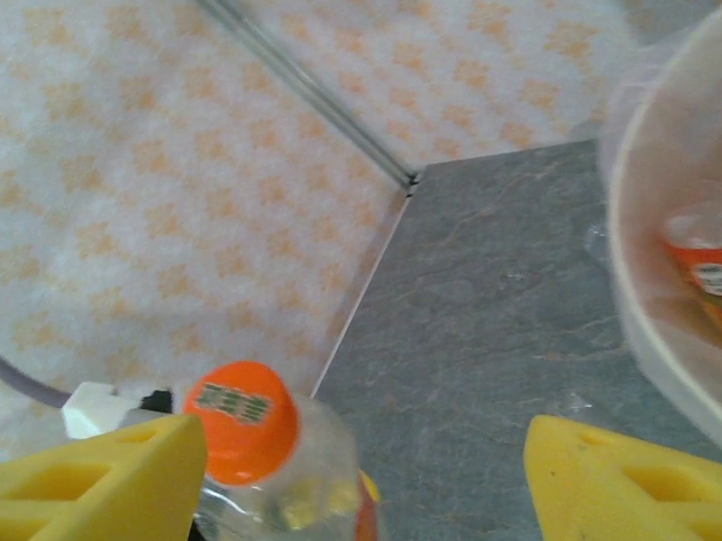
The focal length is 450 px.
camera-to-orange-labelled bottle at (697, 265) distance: 0.173 m
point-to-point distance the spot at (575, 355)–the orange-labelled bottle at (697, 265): 0.333 m
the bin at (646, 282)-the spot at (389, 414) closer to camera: The bin at (646, 282)
